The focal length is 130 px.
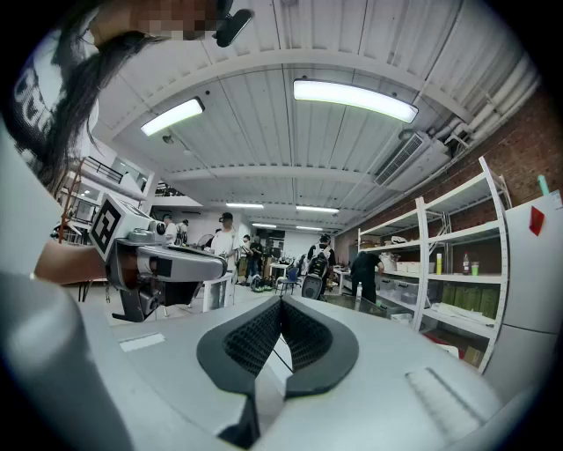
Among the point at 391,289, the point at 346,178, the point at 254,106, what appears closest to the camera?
the point at 254,106

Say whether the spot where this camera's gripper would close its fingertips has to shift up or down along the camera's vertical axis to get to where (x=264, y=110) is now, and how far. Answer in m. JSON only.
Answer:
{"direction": "up", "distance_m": 1.632}

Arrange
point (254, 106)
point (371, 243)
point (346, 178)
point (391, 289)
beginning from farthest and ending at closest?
1. point (371, 243)
2. point (346, 178)
3. point (391, 289)
4. point (254, 106)

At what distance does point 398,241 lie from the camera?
6.098ft

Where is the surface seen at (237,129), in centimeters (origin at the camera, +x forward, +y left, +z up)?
(176.5, 67.4, 155.6)

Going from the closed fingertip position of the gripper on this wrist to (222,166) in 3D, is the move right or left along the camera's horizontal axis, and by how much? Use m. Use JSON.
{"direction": "left", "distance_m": 1.331}

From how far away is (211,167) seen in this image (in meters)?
2.791

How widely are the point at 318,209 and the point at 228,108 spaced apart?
3.127 meters

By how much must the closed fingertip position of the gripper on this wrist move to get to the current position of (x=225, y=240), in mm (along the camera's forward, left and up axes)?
(1976, 896, -152)

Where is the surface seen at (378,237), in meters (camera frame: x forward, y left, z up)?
(3.199, -2.720, -0.249)

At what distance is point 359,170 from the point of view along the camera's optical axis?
235.6 cm

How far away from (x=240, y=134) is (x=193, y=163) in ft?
5.126

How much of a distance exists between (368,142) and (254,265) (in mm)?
4462

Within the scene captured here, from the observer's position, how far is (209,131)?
1.772m

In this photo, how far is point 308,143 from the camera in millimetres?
1940

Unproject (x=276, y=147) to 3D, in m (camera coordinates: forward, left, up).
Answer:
(2.120, 0.071, 1.419)

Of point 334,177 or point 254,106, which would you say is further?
point 334,177

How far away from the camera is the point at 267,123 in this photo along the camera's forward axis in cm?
164.9

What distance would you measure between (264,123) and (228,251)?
205.4 cm

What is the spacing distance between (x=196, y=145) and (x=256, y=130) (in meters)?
1.272

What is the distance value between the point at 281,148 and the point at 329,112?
3.289 ft

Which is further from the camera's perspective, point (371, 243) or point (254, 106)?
point (371, 243)

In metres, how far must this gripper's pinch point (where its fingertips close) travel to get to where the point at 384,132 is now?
2.448

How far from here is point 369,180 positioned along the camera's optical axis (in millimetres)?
2348

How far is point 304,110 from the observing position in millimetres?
1378

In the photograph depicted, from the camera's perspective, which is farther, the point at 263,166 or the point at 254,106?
the point at 263,166

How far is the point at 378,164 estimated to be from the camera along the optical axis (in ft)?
6.651
